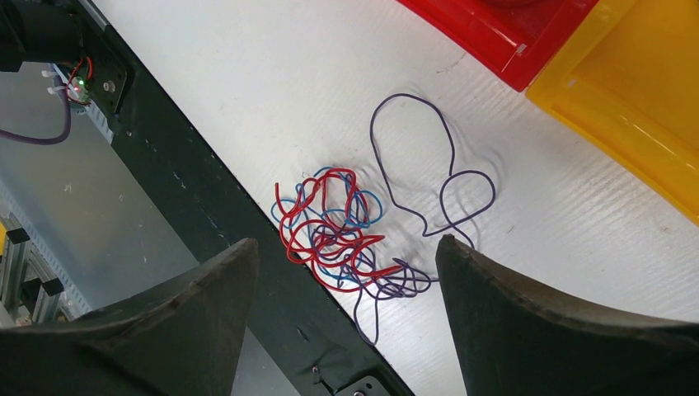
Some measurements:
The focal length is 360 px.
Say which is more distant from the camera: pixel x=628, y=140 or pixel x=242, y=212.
pixel x=242, y=212
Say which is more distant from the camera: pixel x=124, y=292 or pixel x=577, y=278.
pixel x=124, y=292
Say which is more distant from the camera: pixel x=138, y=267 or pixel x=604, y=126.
pixel x=138, y=267
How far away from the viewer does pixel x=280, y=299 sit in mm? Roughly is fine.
approx. 377mm
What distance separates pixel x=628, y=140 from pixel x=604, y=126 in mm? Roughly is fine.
approx. 12mm
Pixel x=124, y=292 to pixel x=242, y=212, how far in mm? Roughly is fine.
approx. 321mm
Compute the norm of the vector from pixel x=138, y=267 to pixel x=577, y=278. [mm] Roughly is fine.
approx. 530mm
